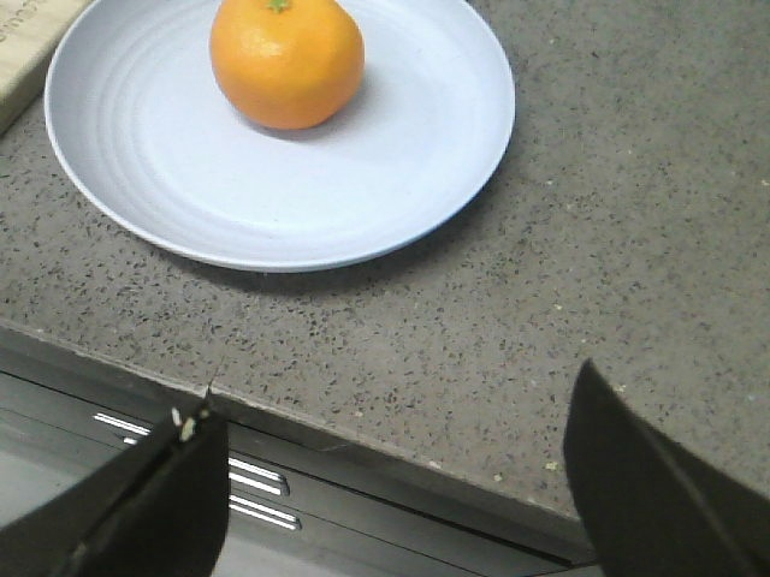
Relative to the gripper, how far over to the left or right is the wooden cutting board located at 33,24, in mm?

Left: 193mm

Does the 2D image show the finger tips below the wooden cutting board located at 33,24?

Yes

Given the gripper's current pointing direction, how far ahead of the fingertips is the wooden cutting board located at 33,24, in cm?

Approximately 24.9cm

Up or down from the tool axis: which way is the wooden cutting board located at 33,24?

Up

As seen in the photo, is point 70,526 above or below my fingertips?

Below

